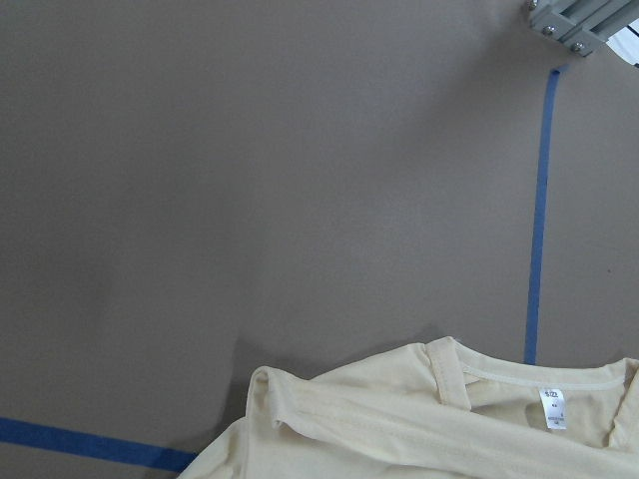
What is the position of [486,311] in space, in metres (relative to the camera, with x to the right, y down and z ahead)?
(0.114, 0.048, 0.317)

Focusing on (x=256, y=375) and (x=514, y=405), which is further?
(x=514, y=405)

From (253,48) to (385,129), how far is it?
102 mm

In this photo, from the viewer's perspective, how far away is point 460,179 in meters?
0.34

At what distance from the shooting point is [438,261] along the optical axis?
312mm

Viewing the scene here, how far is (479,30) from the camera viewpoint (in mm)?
376

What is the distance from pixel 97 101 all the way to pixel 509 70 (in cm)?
30.9

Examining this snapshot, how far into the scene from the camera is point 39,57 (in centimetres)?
25.0

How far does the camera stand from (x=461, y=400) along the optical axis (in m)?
0.28

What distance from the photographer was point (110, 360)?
0.23m

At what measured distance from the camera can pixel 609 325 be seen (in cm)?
35.5

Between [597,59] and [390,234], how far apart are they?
0.947 feet

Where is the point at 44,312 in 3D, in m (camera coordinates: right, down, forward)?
(-0.133, 0.034, 0.224)

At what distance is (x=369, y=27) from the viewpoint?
336 mm

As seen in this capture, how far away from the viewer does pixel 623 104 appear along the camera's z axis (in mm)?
422

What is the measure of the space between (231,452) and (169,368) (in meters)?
0.05

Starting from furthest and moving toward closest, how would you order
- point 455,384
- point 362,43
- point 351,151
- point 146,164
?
point 362,43 > point 351,151 > point 455,384 > point 146,164

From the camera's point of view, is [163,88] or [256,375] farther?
[163,88]

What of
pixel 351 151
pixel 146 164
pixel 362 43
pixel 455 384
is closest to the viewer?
pixel 146 164

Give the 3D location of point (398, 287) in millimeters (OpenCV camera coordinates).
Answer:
(50, 29, 297)

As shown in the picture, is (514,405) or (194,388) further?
(514,405)

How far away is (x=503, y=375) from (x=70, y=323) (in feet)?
0.85

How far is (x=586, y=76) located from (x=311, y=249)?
315 millimetres
